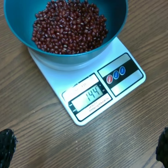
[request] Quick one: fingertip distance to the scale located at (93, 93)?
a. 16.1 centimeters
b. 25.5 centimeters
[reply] a
